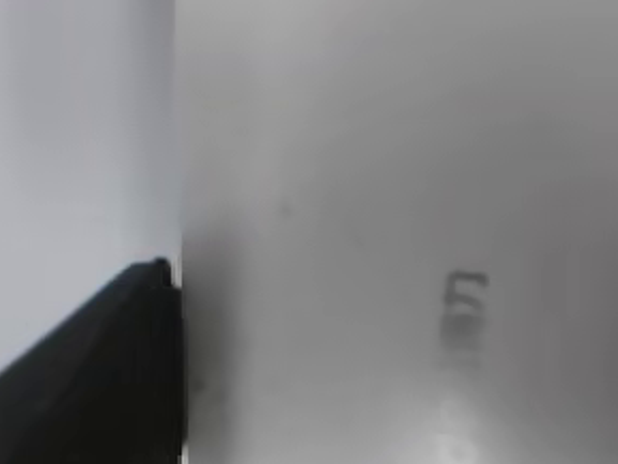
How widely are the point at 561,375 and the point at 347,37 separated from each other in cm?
4.0

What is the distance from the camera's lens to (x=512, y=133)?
0.100 meters

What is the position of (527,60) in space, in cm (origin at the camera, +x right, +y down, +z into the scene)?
(2.1, -1.6, 9.8)

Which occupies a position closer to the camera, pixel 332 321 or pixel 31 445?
pixel 31 445

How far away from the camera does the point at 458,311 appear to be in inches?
4.15

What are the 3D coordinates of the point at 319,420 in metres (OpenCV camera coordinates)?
(0.001, 0.019, 0.111)

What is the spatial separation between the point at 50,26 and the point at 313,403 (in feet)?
0.210

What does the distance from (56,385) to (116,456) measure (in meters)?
0.013

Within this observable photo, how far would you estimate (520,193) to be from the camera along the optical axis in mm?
101

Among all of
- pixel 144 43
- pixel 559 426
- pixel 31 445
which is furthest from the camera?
pixel 144 43

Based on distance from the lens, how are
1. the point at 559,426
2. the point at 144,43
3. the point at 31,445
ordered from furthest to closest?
the point at 144,43
the point at 559,426
the point at 31,445

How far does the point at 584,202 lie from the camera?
0.331 feet

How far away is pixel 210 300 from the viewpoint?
11.0cm

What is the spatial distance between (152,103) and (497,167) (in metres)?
0.057

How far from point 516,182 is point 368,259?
17 mm

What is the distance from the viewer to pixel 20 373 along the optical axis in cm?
9.7

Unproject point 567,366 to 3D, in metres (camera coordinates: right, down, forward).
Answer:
(0.026, 0.014, 0.106)

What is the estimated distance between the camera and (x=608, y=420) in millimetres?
107

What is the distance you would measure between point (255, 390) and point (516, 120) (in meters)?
0.038

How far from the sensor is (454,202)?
103 mm

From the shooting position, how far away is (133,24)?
139mm

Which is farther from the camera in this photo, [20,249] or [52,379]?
[20,249]
